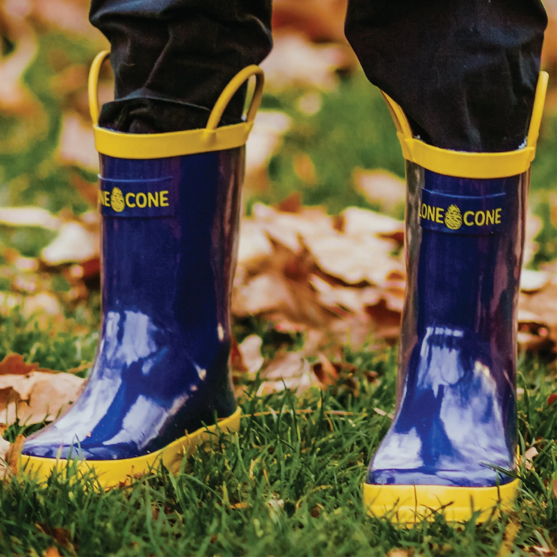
**real length of the yellow label patch on boot seen at column 461, row 213?**
1.8 in

**Give me the longest visible dimension of the rubber boot seen at column 457, row 333.**
9.5 in

